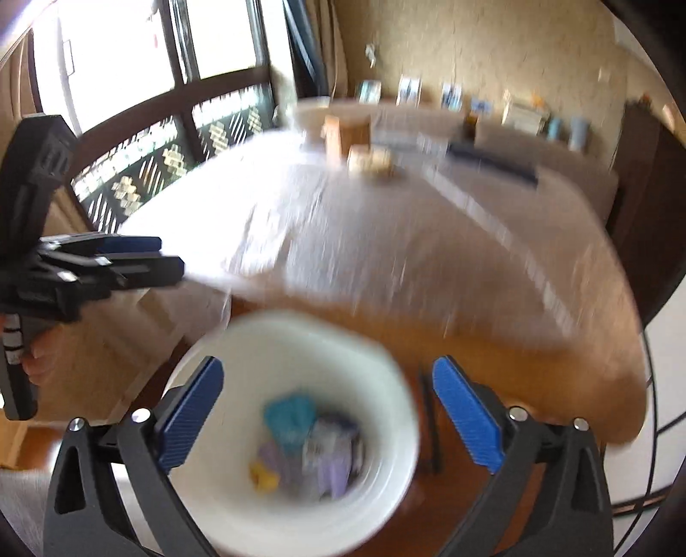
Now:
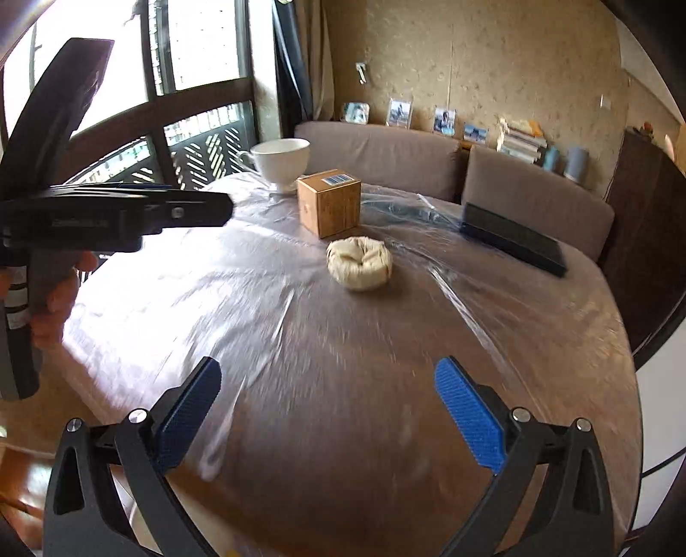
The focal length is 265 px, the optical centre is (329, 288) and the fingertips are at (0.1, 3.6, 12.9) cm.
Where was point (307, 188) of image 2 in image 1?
[332, 118]
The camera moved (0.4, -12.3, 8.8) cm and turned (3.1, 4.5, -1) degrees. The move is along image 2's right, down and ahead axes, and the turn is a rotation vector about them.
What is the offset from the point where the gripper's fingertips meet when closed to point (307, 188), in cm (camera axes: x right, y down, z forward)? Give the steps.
In image 1: (332, 118)
Lens distortion: too large to triangulate
Depth by eye ≈ 26.2 cm
Right of the camera ≈ -2.3 cm
Down from the camera ≈ -10.4 cm
Offset = (right, down, depth) - fingertips = (-2.3, -10.4, 26.2) - (0.1, 3.6, 12.9) = (-2.4, -14.0, 13.3) cm
Between the fingers? no
